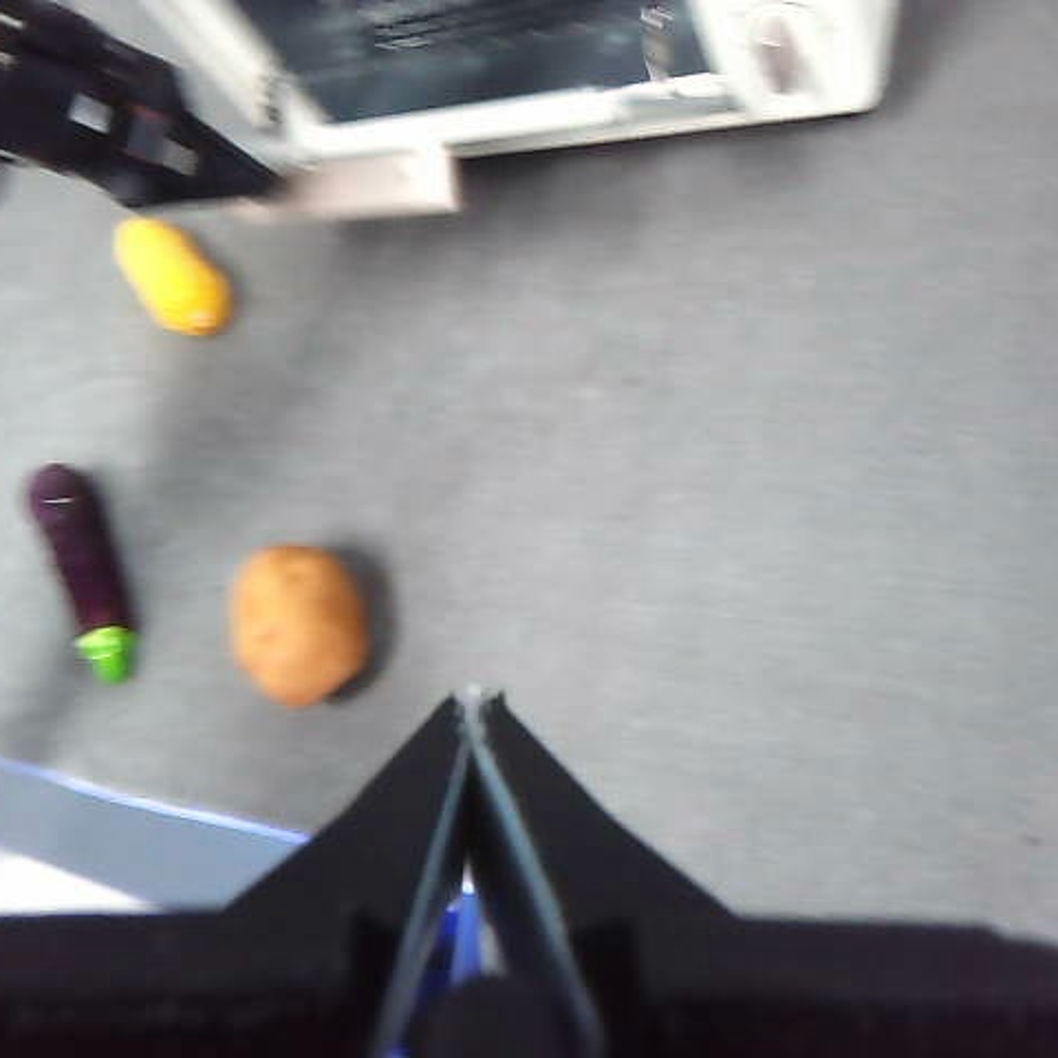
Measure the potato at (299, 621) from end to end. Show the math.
Physical span ≈ 8.1 cm
Opposite edges: (299, 547), (299, 706)
Apparent span = 706 − 547 = 159 px
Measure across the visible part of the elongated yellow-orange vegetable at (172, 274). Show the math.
Physical span ≈ 5.4 cm
Opposite edges: (141, 304), (199, 249)
Apparent span = √((199 − 141)² + (304 − 249)²) = 80 px
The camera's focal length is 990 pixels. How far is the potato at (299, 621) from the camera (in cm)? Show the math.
Distance from the camera = focal length × physical span ÷ apparent span = 990 × 8.1 ÷ 159 = 50.4 cm
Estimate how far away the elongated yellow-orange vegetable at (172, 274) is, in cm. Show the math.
Distance from the camera = focal length × physical span ÷ apparent span = 990 × 5.4 ÷ 80 = 66.8 cm
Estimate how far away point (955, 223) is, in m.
0.464
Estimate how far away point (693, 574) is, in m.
0.457
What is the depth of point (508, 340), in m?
0.561
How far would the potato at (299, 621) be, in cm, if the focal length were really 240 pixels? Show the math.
Distance from the camera = focal length × physical span ÷ apparent span = 240 × 8.1 ÷ 159 = 12.2 cm
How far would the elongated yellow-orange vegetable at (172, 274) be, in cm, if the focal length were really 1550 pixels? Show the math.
Distance from the camera = focal length × physical span ÷ apparent span = 1550 × 5.4 ÷ 80 = 104.6 cm
